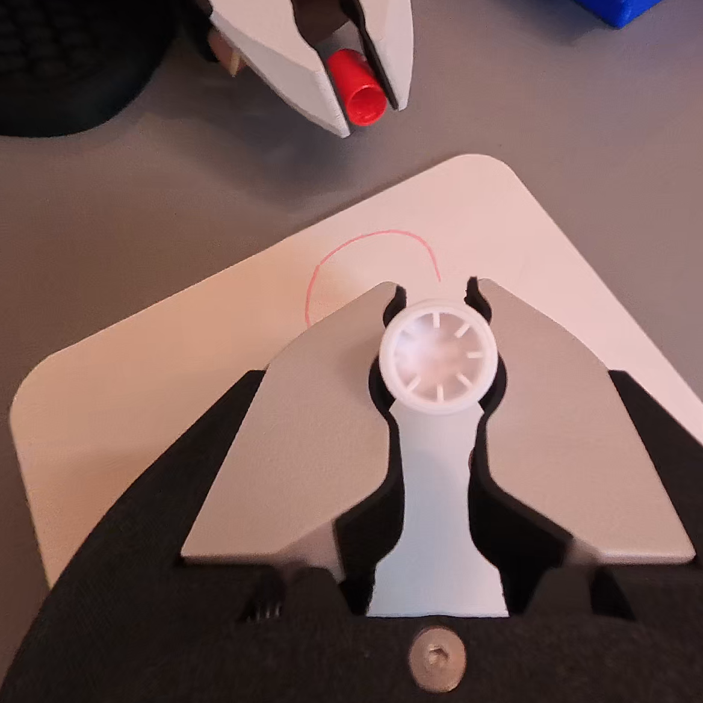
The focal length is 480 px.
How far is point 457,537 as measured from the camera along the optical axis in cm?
16.9

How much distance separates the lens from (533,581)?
0.232ft

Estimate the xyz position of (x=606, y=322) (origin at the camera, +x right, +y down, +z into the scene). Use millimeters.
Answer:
(105, -11, 183)

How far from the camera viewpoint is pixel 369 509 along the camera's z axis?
71mm

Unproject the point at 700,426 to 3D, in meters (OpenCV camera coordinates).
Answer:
(0.131, 0.029, 0.164)

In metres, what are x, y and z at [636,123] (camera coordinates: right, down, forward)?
(0.141, -0.112, 0.212)

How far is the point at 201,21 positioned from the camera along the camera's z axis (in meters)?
0.189

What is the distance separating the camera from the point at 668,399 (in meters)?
0.169

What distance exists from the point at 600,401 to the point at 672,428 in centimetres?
1.2

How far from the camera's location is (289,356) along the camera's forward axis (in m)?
0.103

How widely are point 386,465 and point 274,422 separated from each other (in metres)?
0.022

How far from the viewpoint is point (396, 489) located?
0.247 ft

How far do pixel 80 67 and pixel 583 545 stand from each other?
0.305 meters

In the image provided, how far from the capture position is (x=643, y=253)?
0.190 m

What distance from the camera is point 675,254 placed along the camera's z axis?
0.614 ft

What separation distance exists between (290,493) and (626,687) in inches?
1.87
